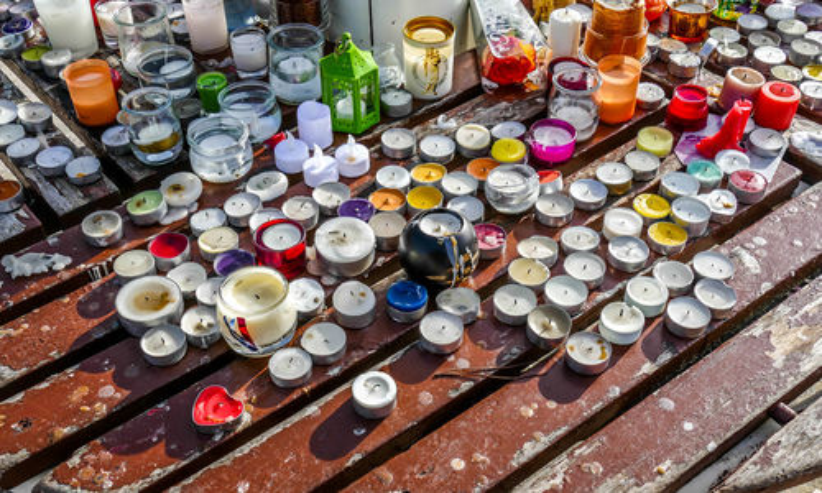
dist the green lantern at (350, 87) to the orange pillar candle at (617, 87)?
A) 14 centimeters
B) 27 centimeters
C) 53 centimeters
Answer:
B) 27 centimeters
Can you tell how far the tealight candle at (148, 304) is from the camera?
A) 165 centimeters
B) 105 centimeters
Answer:
B) 105 centimeters
Compute the norm of the vector from the tealight candle at (148, 304) to the black round object at (439, 248).
A) 46 centimeters
B) 25 centimeters
Answer:
B) 25 centimeters
Work out how far the clear glass jar at (255, 311) is from the camera's viewpoint.
A) 157 centimeters
B) 100 centimeters
Answer:
B) 100 centimeters
Quick one: the black round object at (439, 248) nearer the lens than the green lantern at (350, 87)?
A) No
B) Yes
Answer:
B) Yes
